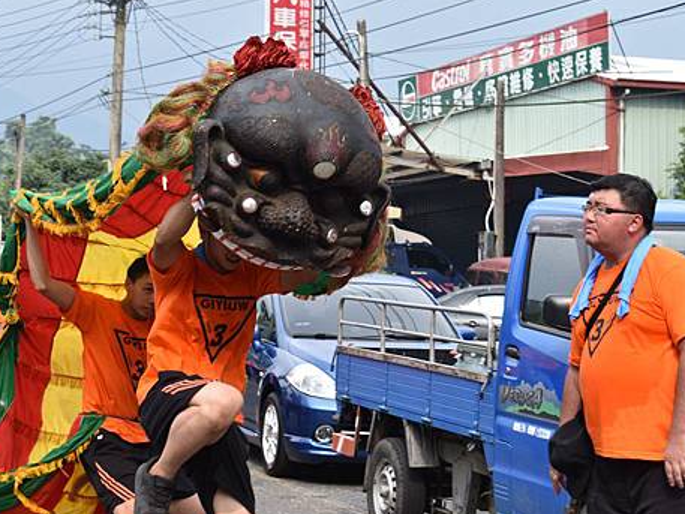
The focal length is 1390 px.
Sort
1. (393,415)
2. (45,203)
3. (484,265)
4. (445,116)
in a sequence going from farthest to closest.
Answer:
(445,116) → (484,265) → (393,415) → (45,203)

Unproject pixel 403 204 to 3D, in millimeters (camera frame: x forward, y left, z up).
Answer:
(38996, -1715, 1464)

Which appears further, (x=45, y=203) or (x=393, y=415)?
(x=393, y=415)

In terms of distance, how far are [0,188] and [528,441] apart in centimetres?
5699

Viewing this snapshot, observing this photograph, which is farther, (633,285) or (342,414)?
(342,414)

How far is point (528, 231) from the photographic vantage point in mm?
7563

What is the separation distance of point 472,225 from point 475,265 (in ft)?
35.0

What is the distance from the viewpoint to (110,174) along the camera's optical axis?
5.78m

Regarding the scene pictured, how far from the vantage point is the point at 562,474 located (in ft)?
18.4

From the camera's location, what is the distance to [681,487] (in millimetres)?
5078

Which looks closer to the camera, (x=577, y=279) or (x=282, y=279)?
(x=282, y=279)

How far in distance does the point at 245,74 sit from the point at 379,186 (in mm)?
606

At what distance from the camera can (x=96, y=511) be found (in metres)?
6.83

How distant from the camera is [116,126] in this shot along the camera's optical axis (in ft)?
105

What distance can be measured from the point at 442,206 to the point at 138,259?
1226 inches

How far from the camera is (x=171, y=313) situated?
5.13 m

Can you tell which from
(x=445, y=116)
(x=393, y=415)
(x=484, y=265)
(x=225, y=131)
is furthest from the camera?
(x=445, y=116)

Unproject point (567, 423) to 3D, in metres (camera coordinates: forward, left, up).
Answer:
(5.52, -0.89, -0.66)

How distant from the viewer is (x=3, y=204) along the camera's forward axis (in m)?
58.1

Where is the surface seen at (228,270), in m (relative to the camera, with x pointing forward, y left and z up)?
(5.17, 0.42, -0.05)

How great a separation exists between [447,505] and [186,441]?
4172 mm

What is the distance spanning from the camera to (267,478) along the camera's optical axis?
38.3 ft

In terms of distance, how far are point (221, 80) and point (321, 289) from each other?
116 cm
